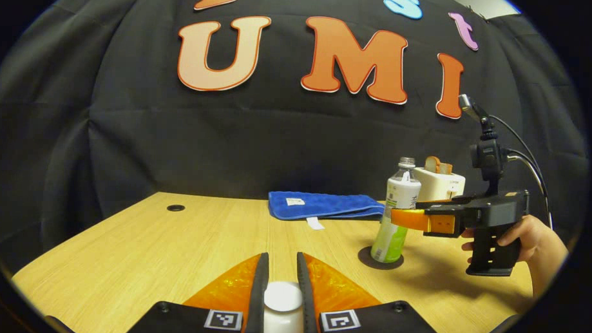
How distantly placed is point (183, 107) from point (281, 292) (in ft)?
2.19

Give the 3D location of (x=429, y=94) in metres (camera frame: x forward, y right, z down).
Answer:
(0.568, 0.469, -0.283)

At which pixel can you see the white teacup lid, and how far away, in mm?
(284,297), 91 mm

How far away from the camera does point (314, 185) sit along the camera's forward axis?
687 millimetres

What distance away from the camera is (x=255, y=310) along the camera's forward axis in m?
0.07

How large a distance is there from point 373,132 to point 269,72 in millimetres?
393

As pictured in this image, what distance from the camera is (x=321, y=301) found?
83 millimetres

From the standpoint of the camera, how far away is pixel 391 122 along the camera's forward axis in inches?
24.18

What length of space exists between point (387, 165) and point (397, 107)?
0.22m

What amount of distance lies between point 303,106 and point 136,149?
59.4cm

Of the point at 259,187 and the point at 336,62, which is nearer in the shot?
the point at 336,62

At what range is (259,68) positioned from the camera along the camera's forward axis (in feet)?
1.86

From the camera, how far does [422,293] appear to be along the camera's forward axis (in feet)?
0.73

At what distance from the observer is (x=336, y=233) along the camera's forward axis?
481 millimetres

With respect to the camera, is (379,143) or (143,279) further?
(379,143)

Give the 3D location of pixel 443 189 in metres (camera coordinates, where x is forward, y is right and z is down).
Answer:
(0.471, 0.419, 0.070)

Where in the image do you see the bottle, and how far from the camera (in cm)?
(390, 242), 32.3 cm

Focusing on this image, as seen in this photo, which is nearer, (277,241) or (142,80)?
(277,241)

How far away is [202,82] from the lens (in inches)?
22.13
